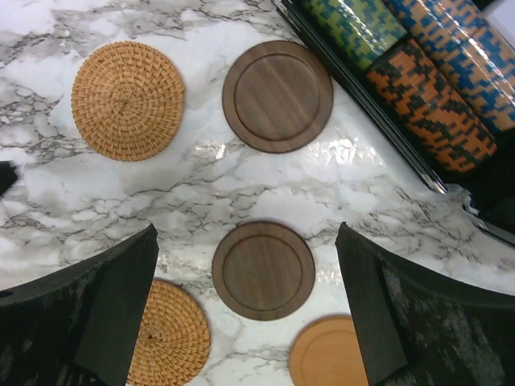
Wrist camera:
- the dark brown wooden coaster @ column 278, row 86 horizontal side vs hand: right
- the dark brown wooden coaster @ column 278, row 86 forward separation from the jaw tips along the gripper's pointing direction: 15.1 centimeters
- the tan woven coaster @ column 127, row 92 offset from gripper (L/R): 10.4 centimeters left
